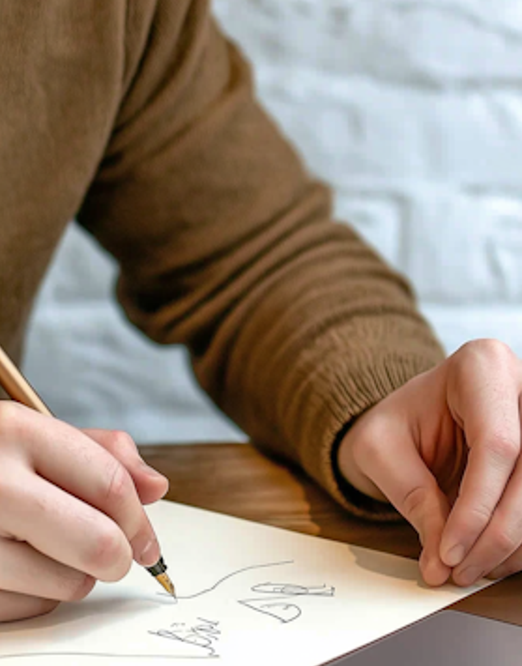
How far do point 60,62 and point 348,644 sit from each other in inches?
22.2

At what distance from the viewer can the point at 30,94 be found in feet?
3.70

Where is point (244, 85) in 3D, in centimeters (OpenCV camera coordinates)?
(-1, -19, 122)

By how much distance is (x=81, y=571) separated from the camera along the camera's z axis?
74 centimetres

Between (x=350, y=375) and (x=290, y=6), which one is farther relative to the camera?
(x=290, y=6)

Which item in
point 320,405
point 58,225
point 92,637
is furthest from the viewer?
point 58,225

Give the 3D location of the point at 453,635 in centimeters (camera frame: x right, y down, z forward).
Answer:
(9, 14, 73)

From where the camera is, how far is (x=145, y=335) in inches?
49.9

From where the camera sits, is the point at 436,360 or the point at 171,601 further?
the point at 436,360

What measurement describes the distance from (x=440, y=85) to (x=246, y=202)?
26 centimetres

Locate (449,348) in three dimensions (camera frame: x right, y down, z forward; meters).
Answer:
(0.16, 0.01, 1.37)

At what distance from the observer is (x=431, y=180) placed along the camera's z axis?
1367 millimetres

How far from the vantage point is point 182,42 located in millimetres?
1203

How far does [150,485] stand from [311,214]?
1.47 ft

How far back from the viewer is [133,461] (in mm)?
802

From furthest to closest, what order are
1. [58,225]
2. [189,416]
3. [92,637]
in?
[189,416] > [58,225] > [92,637]

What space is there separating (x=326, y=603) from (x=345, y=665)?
81mm

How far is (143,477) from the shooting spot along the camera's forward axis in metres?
0.79

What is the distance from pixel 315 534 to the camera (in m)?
0.90

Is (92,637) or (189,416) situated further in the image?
(189,416)

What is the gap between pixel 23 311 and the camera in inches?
47.9

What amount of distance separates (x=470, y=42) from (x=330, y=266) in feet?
1.03

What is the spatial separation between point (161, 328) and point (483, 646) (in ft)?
1.79
